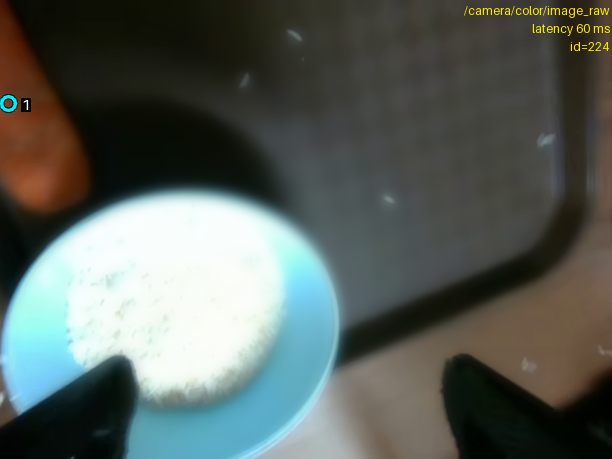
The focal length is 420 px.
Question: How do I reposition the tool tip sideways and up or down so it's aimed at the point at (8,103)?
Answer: 9.2 cm left; 5.0 cm up

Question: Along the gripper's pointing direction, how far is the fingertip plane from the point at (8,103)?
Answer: 6.8 cm

